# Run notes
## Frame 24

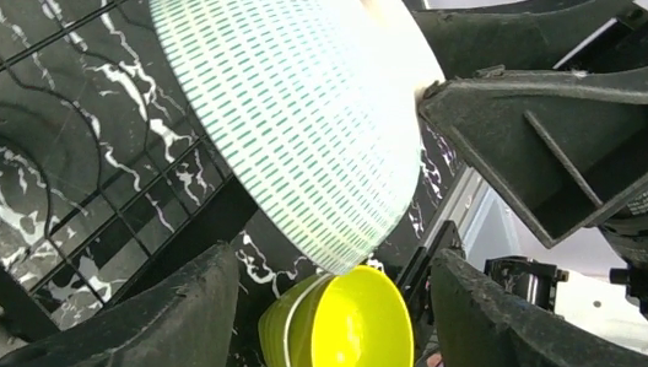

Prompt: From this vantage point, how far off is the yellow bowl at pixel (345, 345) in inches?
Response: The z-distance from the camera to the yellow bowl at pixel (345, 345) is 16.7 inches.

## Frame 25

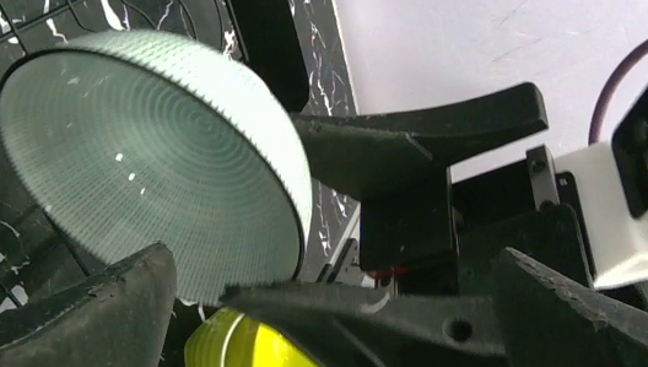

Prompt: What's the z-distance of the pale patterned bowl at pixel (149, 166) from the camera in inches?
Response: The pale patterned bowl at pixel (149, 166) appears at a camera distance of 7.7 inches.

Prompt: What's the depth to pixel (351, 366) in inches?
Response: In this image, the depth of pixel (351, 366) is roughly 8.1 inches.

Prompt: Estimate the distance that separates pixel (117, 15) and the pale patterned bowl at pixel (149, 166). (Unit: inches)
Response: Pixel (117, 15) and the pale patterned bowl at pixel (149, 166) sit about 6.8 inches from each other.

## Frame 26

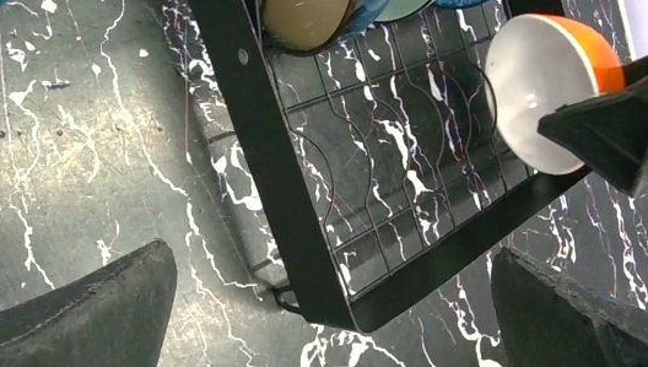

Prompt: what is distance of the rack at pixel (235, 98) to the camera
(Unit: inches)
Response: Along the camera's viewing axis, the rack at pixel (235, 98) is 10.9 inches out.

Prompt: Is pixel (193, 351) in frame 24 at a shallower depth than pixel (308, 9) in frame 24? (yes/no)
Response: yes

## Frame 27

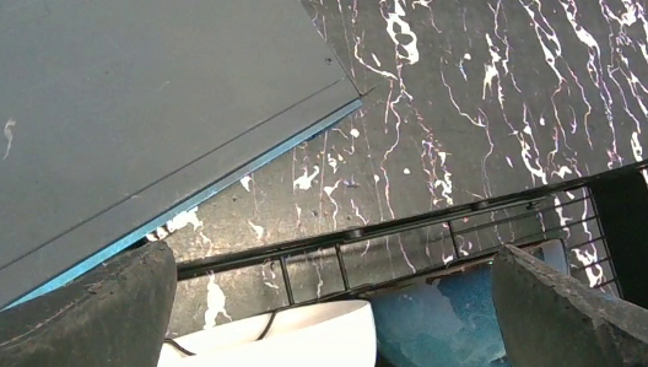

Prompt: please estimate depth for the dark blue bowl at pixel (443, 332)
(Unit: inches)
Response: The estimated depth of the dark blue bowl at pixel (443, 332) from the camera is 9.9 inches.

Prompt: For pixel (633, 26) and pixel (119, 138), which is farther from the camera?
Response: Between pixel (633, 26) and pixel (119, 138), the greater distance from the camera belongs to pixel (633, 26).

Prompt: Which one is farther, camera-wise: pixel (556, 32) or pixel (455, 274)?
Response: From the camera's viewpoint, the farther of pixel (556, 32) and pixel (455, 274) is pixel (556, 32).

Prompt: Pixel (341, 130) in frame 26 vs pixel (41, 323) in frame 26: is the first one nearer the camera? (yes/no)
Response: no

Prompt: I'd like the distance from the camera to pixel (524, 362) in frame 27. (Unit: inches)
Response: Looking through the camera, pixel (524, 362) in frame 27 is about 4.8 inches away.

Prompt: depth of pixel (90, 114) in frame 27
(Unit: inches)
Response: Seen from the camera, pixel (90, 114) in frame 27 lies at a depth of 10.8 inches.

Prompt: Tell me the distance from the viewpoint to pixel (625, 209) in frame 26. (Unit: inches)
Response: From the lens, pixel (625, 209) in frame 26 is about 23.2 inches away.

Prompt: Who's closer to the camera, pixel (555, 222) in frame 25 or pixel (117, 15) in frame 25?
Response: Of pixel (555, 222) in frame 25 and pixel (117, 15) in frame 25, the shallower in depth is pixel (555, 222) in frame 25.

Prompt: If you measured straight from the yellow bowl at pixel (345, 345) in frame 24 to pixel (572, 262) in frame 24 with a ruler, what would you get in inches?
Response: Straight-line distance, the yellow bowl at pixel (345, 345) in frame 24 to pixel (572, 262) in frame 24: 21.0 inches.

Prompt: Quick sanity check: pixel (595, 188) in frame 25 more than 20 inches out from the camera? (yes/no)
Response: no

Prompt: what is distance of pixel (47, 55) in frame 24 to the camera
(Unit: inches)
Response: The camera's distance to pixel (47, 55) in frame 24 comes out to 11.2 inches.

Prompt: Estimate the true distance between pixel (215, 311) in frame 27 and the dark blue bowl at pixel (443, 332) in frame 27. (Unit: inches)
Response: The Euclidean distance from pixel (215, 311) in frame 27 to the dark blue bowl at pixel (443, 332) in frame 27 measures 5.5 inches.

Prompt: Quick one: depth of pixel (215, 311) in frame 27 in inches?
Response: The distance between the lens and pixel (215, 311) in frame 27 is 12.5 inches.

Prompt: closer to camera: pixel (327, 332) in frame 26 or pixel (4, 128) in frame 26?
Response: Between pixel (327, 332) in frame 26 and pixel (4, 128) in frame 26, the one closer to the camera is pixel (4, 128) in frame 26.

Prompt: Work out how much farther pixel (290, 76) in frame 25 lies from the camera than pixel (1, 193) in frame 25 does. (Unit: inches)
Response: The extra depth of pixel (290, 76) in frame 25 over pixel (1, 193) in frame 25 is 6.4 inches.

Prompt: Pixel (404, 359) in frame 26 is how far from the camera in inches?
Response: Pixel (404, 359) in frame 26 appears at a camera distance of 15.1 inches.

